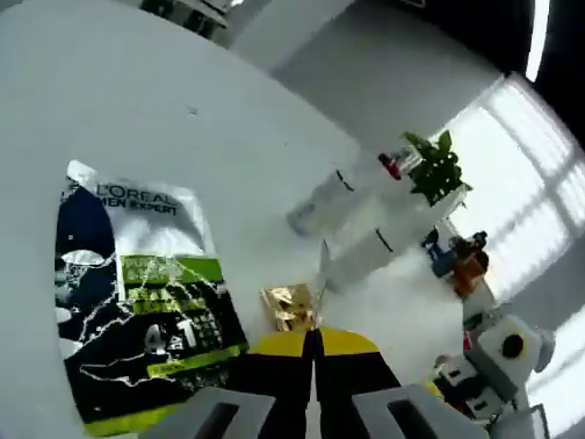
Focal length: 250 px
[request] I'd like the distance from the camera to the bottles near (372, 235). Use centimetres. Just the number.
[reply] 24.6
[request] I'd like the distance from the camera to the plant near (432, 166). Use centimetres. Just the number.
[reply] 81.7
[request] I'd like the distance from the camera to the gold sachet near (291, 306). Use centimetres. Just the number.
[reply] 20.3
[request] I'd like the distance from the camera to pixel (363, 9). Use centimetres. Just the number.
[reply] 253.4
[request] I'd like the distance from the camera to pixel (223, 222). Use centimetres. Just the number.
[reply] 20.9
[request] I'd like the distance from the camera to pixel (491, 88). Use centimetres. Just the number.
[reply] 166.7
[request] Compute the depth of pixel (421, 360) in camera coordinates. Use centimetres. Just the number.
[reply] 31.0
